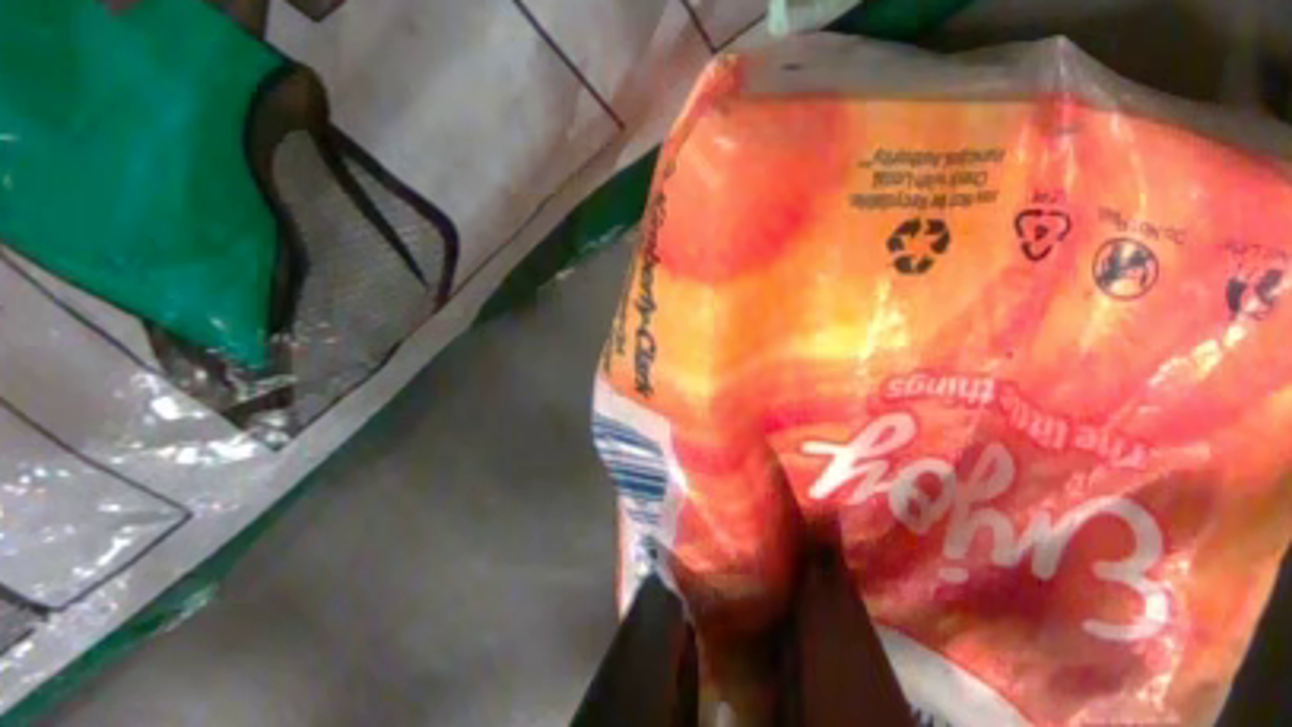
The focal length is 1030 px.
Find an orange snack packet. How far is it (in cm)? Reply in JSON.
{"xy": [1014, 277], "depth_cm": 7.6}
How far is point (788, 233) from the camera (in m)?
0.07
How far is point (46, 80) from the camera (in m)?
0.07
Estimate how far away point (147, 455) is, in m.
0.08
